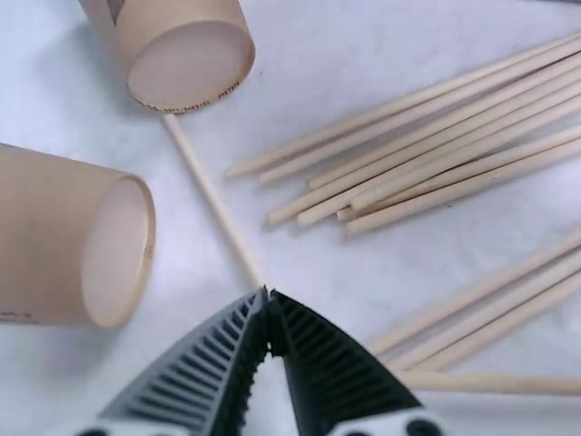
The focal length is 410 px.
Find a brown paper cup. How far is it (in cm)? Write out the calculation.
Pixel: (77, 222)
Opposite edges: (72, 323), (78, 161)
Span in pixels = √((78 - 72)² + (323 - 161)²) = 162 px
Physical span ≈ 5.0 cm
Distance = focal length · physical span / span in pixels = 410 · 5.0 / 162 = 12.7 cm
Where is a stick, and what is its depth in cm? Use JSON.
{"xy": [245, 254], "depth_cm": 16.3}
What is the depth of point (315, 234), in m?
0.162
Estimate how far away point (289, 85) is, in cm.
18.6
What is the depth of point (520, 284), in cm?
14.4
